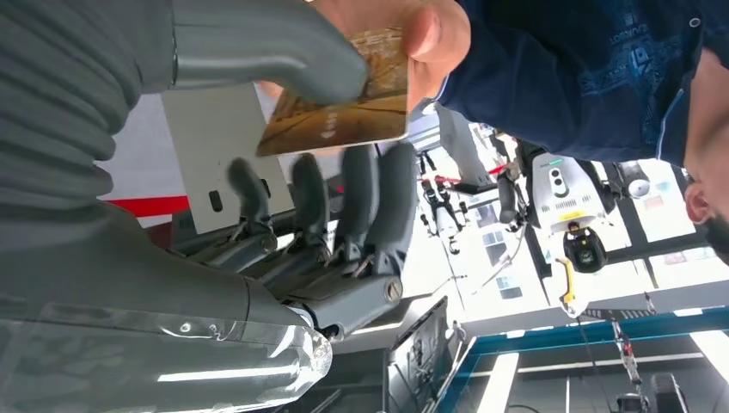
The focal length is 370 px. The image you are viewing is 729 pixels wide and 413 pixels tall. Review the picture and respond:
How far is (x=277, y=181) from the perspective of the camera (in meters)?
0.802

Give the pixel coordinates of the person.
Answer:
(413,29)

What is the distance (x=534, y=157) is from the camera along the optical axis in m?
1.767
